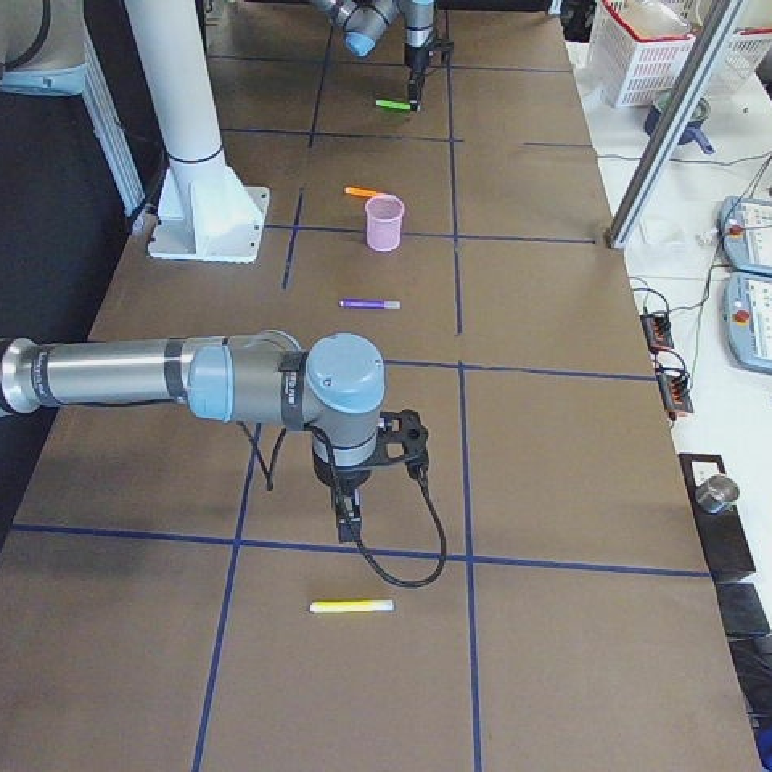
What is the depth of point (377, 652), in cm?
92.5
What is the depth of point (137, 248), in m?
1.436
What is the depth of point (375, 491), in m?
1.075
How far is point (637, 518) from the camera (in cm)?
105.0
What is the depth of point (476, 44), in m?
2.014
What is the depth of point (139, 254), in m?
1.422
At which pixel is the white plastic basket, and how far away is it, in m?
(637, 45), 1.801 m
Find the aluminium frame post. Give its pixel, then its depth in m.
(618, 235), 1.413 m
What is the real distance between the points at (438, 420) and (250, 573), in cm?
45.0
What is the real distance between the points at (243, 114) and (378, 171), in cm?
48.0
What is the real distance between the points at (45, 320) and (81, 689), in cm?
74.7
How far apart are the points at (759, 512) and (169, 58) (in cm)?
142.0
